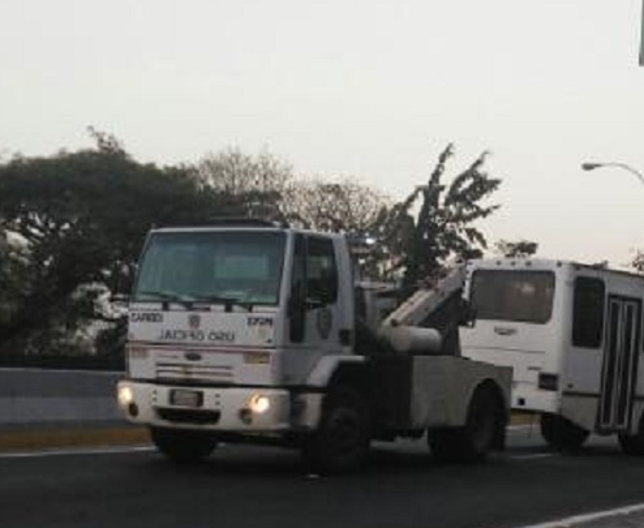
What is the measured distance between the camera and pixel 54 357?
31.7m

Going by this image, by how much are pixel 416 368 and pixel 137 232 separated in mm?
36631

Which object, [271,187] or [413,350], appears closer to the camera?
[413,350]

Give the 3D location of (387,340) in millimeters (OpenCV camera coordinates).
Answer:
(770, 900, 16170)

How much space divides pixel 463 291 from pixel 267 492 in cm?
741

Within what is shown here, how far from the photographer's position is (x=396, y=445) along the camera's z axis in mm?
20755

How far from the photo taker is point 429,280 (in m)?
18.5

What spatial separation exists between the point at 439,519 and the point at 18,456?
5654mm

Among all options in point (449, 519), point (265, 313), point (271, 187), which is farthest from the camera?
point (271, 187)

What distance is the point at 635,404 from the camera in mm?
21120

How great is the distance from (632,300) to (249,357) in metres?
8.84

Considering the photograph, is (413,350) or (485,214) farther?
(485,214)

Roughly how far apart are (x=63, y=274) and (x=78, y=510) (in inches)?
1606

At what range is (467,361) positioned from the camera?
1726 cm

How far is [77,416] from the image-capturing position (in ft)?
61.5

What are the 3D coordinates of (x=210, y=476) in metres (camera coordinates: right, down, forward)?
(-1.16, 2.20, 14.31)

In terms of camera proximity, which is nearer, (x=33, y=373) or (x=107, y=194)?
(x=33, y=373)

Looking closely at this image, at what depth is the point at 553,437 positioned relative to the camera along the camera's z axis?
2184 centimetres

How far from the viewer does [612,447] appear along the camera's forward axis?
77.5 feet

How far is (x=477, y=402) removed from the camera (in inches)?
694

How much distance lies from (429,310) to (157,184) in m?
35.7

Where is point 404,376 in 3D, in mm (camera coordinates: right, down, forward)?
(957, 1295, 15958)

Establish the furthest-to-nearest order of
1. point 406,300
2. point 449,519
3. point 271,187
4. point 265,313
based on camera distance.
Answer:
point 271,187, point 406,300, point 265,313, point 449,519
